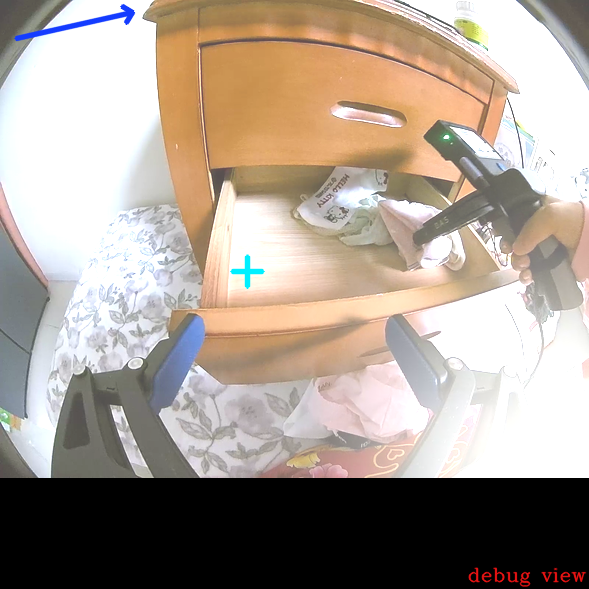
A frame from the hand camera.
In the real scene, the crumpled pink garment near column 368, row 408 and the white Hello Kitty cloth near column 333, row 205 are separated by 28.0 centimetres, point to point.
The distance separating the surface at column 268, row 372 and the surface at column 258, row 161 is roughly 22.0 centimetres.
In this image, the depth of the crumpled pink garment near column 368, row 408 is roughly 19.7 centimetres.
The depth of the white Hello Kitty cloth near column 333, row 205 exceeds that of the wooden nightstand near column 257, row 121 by 12.6 centimetres.
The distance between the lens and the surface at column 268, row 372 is 17.8 centimetres.
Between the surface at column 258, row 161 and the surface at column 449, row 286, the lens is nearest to the surface at column 449, row 286.
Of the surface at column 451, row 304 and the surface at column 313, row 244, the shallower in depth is the surface at column 451, row 304.
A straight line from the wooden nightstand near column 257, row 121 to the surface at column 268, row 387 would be 36.9 centimetres long.
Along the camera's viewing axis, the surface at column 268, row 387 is 31.4 centimetres out.
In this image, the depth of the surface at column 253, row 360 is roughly 15.0 centimetres.
